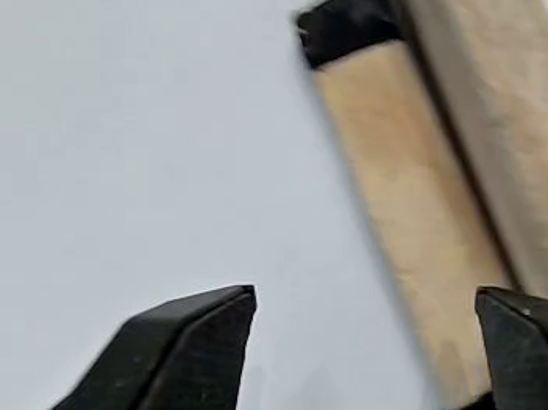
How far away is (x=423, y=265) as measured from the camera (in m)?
0.120

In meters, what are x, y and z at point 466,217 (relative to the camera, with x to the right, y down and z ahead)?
(0.051, 0.003, 0.120)

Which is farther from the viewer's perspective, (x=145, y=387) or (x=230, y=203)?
(x=230, y=203)

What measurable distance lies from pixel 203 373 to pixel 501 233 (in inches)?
3.29

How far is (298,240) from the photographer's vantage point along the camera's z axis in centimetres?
13.6

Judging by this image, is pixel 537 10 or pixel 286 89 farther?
pixel 286 89

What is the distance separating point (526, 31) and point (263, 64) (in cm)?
7.7

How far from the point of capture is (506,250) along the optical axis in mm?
115

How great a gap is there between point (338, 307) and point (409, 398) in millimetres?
31

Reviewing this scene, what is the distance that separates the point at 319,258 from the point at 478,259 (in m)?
0.044

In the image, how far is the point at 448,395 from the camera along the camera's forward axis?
0.110m

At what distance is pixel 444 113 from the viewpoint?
134mm

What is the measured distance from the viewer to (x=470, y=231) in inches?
4.67

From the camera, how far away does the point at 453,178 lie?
125 mm

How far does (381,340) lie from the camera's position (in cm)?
12.1

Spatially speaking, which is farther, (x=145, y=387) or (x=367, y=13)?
(x=367, y=13)

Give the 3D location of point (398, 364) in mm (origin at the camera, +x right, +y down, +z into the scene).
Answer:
(33, 42, 118)

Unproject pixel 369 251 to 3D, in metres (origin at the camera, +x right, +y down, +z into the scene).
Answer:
(0.027, 0.013, 0.130)

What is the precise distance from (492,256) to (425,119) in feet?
0.141

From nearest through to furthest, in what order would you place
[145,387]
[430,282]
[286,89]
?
[145,387]
[430,282]
[286,89]

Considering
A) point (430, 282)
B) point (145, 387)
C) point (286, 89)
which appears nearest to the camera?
point (145, 387)

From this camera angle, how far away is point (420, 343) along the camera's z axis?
11.7cm

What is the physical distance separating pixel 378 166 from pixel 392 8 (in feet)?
0.168
